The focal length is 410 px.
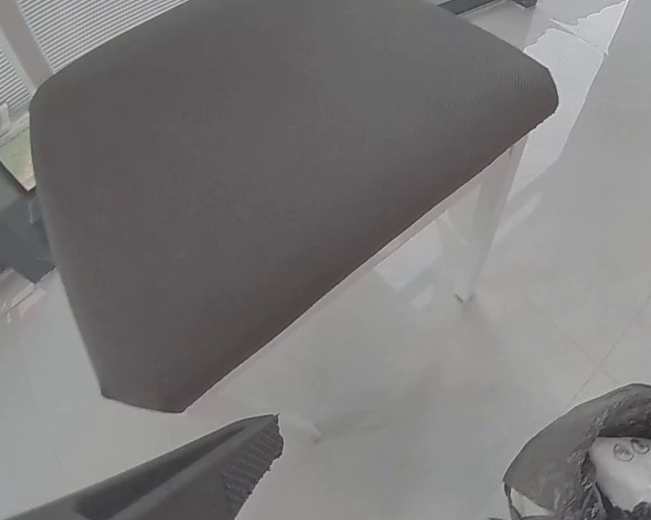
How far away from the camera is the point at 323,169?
0.802 feet

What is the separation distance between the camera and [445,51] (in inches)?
11.34

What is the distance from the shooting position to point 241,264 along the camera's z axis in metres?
0.224

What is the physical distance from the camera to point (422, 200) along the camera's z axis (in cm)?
24.1

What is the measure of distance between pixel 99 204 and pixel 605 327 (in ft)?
2.307

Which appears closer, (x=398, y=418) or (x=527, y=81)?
(x=527, y=81)

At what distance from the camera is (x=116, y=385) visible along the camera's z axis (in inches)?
8.40

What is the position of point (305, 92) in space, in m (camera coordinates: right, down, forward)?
(-0.019, -0.117, 0.281)

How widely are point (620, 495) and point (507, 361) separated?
278mm

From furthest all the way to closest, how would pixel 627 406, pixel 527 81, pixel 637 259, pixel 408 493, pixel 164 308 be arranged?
pixel 637 259 → pixel 408 493 → pixel 627 406 → pixel 527 81 → pixel 164 308

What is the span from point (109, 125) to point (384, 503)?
1.804ft

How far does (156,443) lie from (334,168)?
0.582 metres

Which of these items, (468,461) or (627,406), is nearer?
(627,406)

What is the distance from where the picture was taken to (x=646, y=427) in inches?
13.12

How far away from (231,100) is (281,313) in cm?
16.2

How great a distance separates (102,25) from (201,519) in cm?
87.7

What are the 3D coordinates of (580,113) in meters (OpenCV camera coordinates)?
(0.590, -0.350, 0.797)

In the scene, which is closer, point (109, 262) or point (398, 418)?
point (109, 262)

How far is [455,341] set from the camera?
24.36 inches

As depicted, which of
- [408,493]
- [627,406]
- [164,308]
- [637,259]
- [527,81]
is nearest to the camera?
[164,308]

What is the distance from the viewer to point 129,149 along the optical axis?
0.926 ft

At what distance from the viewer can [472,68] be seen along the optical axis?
27.4cm

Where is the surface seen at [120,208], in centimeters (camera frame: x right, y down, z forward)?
(-13.0, -2.9, 25.6)
